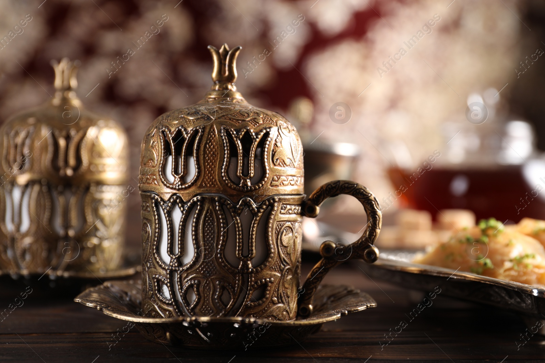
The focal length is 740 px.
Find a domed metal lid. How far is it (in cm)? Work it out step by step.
Pixel: (222, 145)
Edge pixels: (142, 145), (301, 145)
Apparent span = 301 - 142 = 159 px
True span ≈ 6.2 cm
Distance = focal length × true span / apparent span = 740 × 6.2 / 159 = 28.9 cm
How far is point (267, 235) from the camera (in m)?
0.29
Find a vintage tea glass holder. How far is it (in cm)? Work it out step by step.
Pixel: (230, 227)
Edge pixels: (226, 44), (232, 344)
Apparent span = √((232 - 226)² + (344 - 44)²) = 300 px
True span ≈ 11.7 cm
Distance = focal length × true span / apparent span = 740 × 11.7 / 300 = 28.9 cm
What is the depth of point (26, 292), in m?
0.37
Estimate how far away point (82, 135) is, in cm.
37.7
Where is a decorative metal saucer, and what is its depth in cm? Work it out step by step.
Pixel: (222, 326)
Edge pixels: (74, 300), (373, 307)
Apparent span = √((373 - 74)² + (307 - 300)²) = 299 px
True span ≈ 11.2 cm
Distance = focal length × true span / apparent span = 740 × 11.2 / 299 = 27.7 cm
